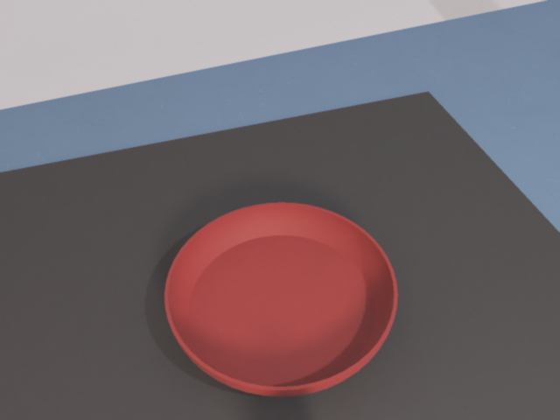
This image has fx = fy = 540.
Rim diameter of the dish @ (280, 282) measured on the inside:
0.137 m
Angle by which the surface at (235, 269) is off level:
0°
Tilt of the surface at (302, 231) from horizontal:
51°
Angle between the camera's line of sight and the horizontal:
45°
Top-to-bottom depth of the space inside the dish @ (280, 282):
0.022 m
